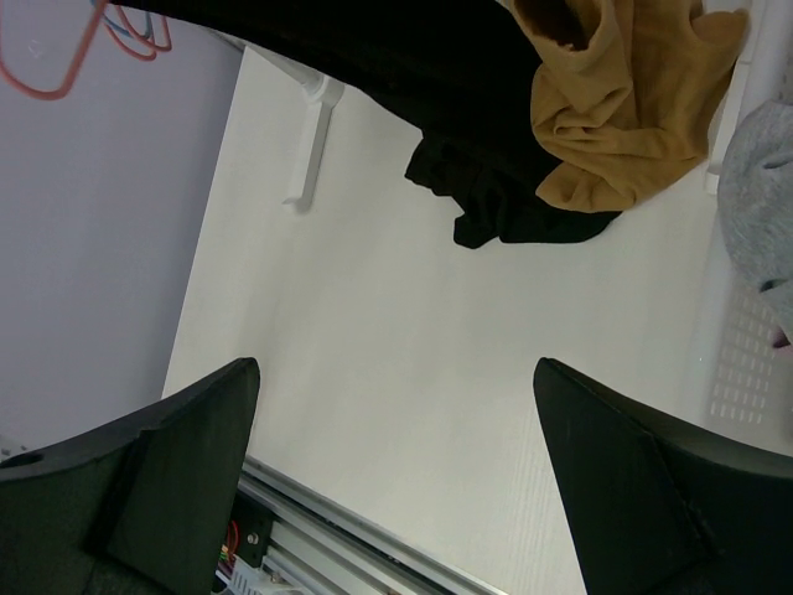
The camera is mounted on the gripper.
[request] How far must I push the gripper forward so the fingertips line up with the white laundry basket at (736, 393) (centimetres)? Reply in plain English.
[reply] Only counting the approach direction, the white laundry basket at (736, 393) is forward of the fingertip plane by 5.4cm.
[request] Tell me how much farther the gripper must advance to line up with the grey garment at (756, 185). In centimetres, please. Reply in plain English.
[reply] The remaining forward travel before the fingers are even with the grey garment at (756, 185) is 11.7cm.
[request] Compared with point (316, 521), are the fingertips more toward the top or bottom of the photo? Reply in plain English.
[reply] The fingertips are nearer the top of the photo than point (316, 521).
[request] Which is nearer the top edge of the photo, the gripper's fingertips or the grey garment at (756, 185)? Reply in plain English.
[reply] The grey garment at (756, 185) is closer to the top edge than the gripper's fingertips.
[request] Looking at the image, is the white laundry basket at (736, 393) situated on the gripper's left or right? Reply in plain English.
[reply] Horizontally, the white laundry basket at (736, 393) is offset from the gripper to the right.
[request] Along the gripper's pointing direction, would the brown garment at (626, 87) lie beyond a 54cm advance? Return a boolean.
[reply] False
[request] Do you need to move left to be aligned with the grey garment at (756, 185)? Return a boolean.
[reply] False
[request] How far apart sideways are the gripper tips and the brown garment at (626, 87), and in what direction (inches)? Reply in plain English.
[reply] The TCP must translate sideways to align with the brown garment at (626, 87), by 5.9in to the right.
